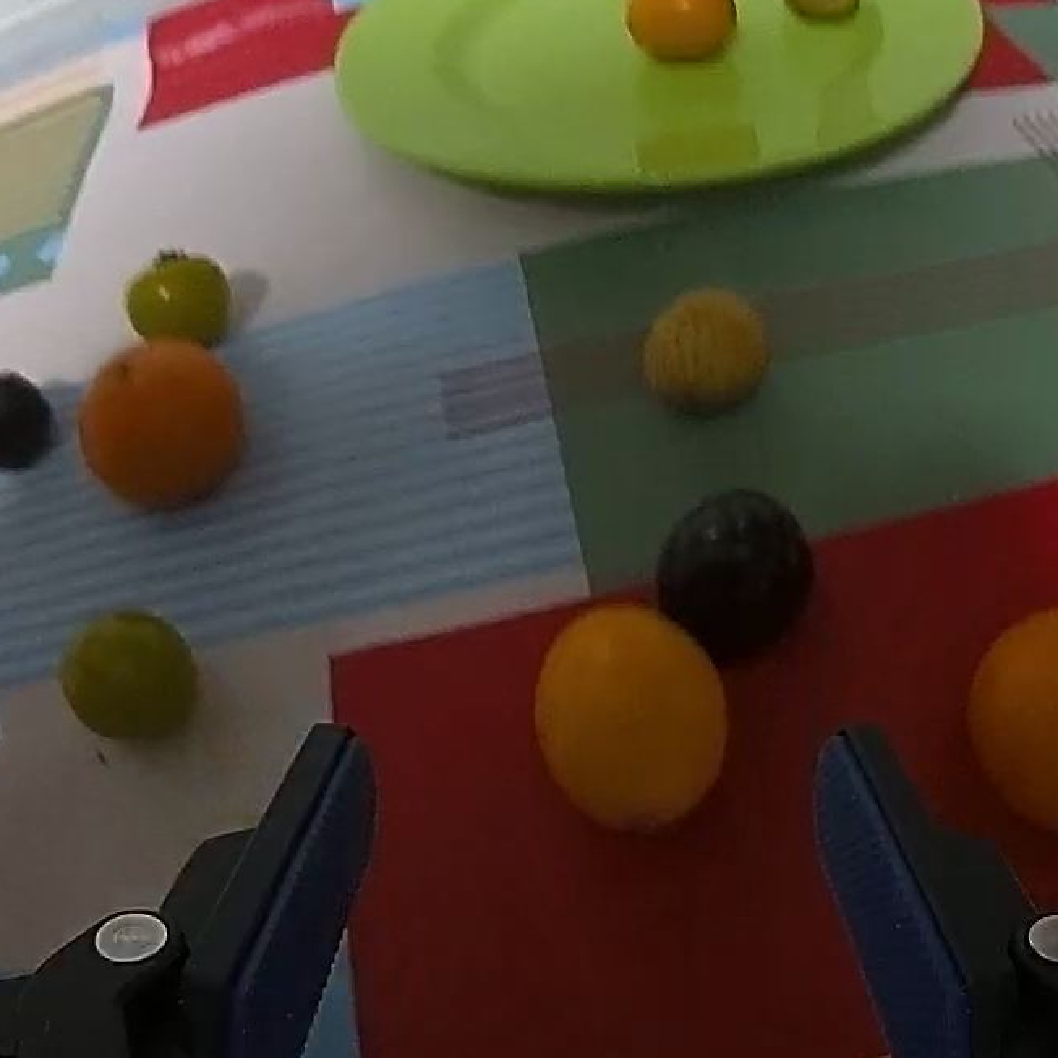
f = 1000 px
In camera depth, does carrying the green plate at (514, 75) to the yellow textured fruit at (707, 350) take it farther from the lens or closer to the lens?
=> closer
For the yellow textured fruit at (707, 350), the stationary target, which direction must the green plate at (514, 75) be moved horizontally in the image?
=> right
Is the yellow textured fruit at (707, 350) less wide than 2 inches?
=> yes
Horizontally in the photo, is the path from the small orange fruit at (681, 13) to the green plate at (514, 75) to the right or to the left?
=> left
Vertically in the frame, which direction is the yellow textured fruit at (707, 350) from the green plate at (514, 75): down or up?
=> down
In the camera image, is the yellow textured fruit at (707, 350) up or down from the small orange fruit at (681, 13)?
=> down
